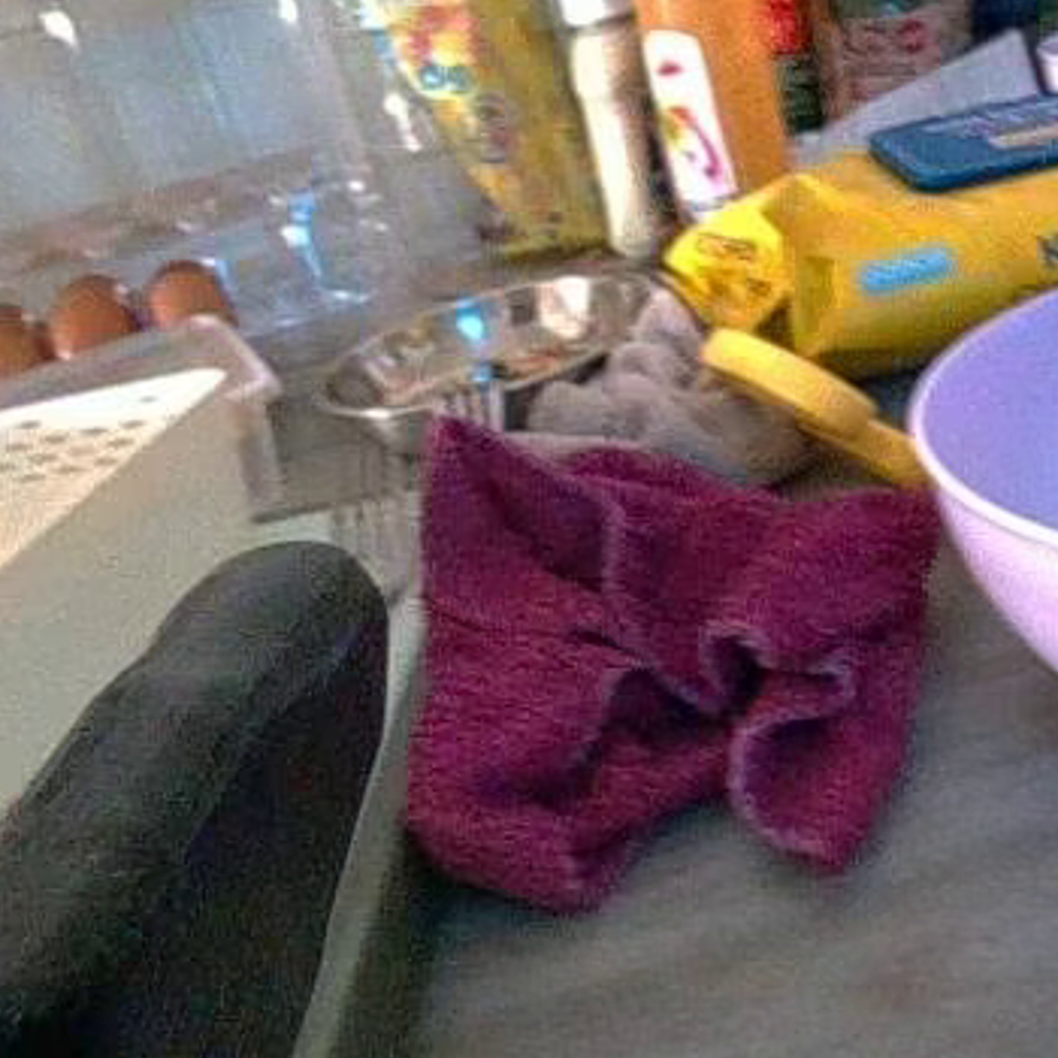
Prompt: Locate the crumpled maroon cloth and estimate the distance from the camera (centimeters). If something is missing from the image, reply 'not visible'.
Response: (654, 651), 24.1cm

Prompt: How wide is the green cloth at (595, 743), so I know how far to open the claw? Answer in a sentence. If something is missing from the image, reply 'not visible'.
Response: not visible

